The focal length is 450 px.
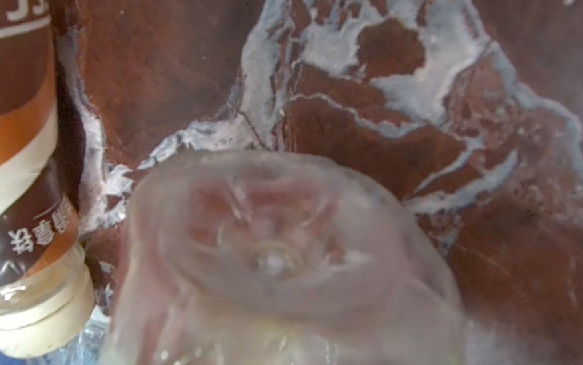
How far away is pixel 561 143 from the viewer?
95 mm

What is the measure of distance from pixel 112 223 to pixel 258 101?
69 mm

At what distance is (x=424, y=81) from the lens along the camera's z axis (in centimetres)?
9.9

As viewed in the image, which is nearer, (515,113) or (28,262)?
(515,113)

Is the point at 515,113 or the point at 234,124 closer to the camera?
the point at 515,113

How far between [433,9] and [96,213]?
11.8 cm

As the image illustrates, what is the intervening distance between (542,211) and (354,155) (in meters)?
0.041

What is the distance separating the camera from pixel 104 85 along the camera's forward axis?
5.06 inches

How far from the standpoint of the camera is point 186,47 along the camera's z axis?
115 mm

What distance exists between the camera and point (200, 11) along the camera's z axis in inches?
4.34

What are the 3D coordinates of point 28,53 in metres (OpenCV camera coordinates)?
(-0.065, -0.030, 0.105)

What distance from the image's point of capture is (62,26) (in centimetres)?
12.7

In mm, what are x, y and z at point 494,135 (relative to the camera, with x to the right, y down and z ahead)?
(42, -10, 98)

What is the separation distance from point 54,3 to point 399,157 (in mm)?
106

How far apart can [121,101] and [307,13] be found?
6.2 cm

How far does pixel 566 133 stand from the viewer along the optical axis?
0.307ft

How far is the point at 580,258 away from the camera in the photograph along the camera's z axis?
0.332 feet

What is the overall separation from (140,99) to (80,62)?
0.023m

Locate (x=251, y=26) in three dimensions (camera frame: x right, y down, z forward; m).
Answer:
(-0.010, -0.036, 0.107)

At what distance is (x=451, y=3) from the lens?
9.2 cm
